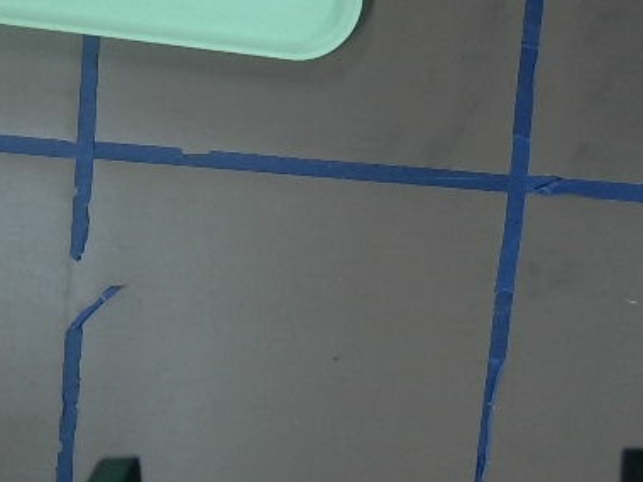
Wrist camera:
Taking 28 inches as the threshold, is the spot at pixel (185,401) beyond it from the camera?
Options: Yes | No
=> No
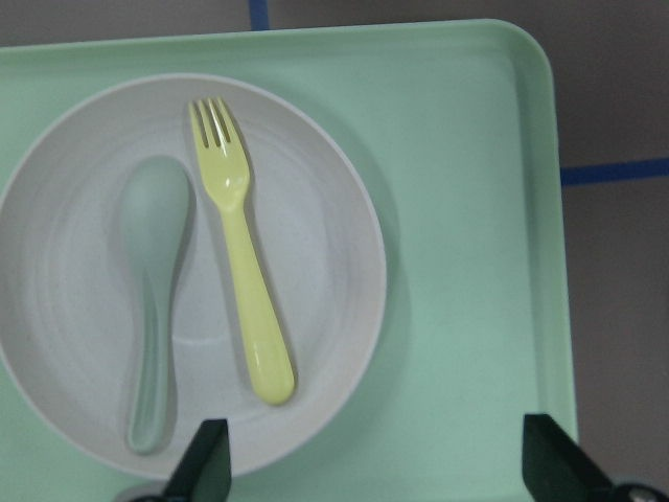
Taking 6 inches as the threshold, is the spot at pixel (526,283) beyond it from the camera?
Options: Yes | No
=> Yes
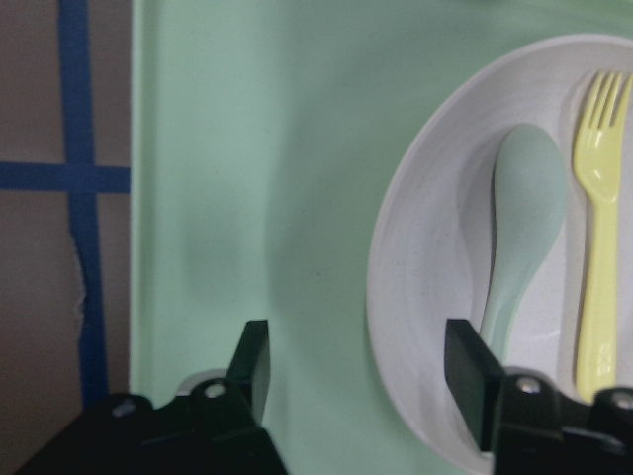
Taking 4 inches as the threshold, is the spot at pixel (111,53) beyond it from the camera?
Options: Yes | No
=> Yes
